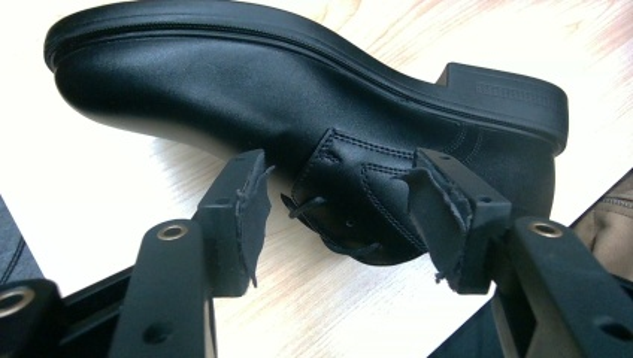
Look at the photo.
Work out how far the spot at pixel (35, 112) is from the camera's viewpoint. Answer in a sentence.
That's 9.0 inches.
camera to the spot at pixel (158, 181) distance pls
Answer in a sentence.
I'd estimate 8.8 inches.
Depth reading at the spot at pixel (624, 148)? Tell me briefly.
Estimated at 10.3 inches.
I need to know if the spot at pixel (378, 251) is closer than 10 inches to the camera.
yes
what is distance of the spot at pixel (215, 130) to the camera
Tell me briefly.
5.2 inches, roughly.
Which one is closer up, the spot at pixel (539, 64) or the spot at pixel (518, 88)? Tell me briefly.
Going with the spot at pixel (518, 88).
